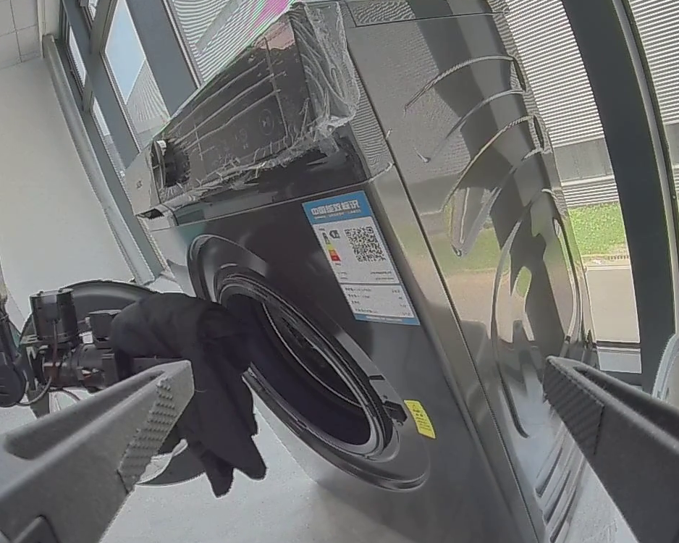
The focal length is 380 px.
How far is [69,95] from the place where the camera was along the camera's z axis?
11.784 feet

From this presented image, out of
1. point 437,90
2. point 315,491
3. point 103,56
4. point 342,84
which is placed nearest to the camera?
point 342,84

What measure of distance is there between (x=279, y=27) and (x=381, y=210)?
0.148 meters

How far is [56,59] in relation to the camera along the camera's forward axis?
3358mm

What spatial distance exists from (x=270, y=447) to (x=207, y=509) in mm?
264

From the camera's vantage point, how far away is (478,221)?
33.8cm

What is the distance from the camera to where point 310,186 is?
0.284m

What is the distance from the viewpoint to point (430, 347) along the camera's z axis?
1.002 feet

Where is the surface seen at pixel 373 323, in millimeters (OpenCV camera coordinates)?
(30, 47, 336)

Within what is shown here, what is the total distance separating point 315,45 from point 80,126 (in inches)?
194.14

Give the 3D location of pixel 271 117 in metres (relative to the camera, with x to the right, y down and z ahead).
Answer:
(-0.052, -0.112, 0.260)

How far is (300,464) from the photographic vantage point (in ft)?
3.061

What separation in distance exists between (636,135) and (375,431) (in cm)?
55.8

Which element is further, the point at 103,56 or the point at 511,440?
the point at 103,56

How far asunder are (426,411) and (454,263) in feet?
0.513

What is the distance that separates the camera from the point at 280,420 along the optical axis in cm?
76.9

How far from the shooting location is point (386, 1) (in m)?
0.254

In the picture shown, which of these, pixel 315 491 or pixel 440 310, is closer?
pixel 440 310

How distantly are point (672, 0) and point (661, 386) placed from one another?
0.610 m

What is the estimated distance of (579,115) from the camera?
58.1 centimetres

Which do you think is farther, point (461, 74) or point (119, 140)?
point (119, 140)

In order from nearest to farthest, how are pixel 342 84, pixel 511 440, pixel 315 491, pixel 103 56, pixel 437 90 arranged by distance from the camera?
pixel 342 84 → pixel 437 90 → pixel 511 440 → pixel 315 491 → pixel 103 56

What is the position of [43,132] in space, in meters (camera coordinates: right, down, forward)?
(-3.619, -1.443, 3.652)
